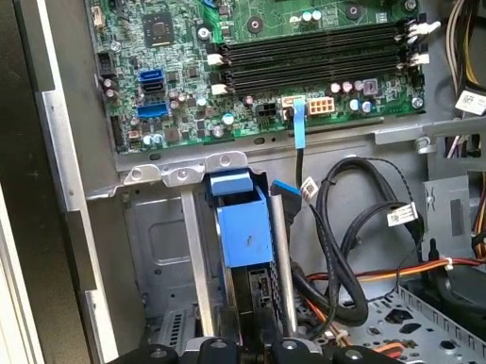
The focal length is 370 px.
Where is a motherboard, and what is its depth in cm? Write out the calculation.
Position in the image: (203, 64)
Opposite edges: (99, 71), (421, 38)
Span in the image = sqrt((421 - 99)**2 + (71 - 38)**2) = 324 px
Real span ~ 24.2 cm
Distance = focal length * real span / span in the image = 370 * 24.2 / 324 = 27.6 cm
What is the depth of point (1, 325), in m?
0.33
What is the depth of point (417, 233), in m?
0.28
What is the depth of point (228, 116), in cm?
28.2
